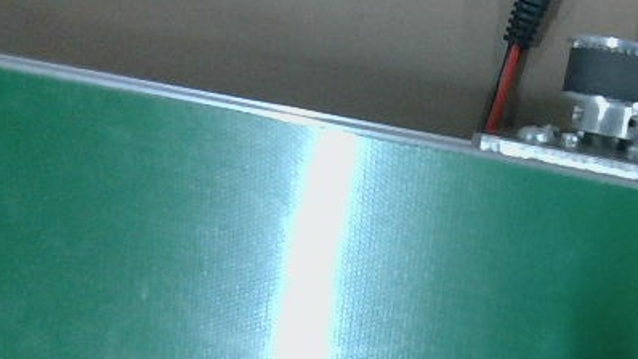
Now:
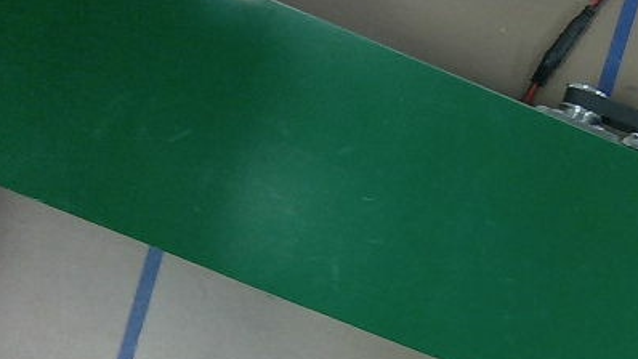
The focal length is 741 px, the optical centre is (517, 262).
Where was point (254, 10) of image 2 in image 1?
out of view
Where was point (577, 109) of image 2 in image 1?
[603, 108]
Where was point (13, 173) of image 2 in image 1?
out of view
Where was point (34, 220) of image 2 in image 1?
out of view
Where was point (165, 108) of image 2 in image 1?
out of view
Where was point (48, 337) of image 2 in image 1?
out of view
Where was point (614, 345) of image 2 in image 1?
out of view
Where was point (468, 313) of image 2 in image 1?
out of view
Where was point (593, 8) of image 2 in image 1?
out of view
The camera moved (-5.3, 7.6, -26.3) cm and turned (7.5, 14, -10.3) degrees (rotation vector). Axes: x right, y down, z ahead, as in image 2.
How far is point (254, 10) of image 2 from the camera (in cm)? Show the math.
Match in image 1: out of view, so can't triangulate
Depth ≈ 40.2 cm
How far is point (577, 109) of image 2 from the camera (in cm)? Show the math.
Match in image 1: (603, 108)
Lens distortion: small
With the camera's turn undone = (603, 108) rotated by (-7.5, -14, 10.3) degrees = (439, 208)
Disparity in x = 439 - 577 = -138 px
Pixels from centre = 439 - 517 = -78 px
Depth = (focal length * move right - pixels from centre * move ahead) / disparity = (741 * (-5.3) - (-78) * (-26.3)) / (-138) = (-3927.3 - 2051.4) / (-138) = -5978.7 / (-138) = 43.3 cm
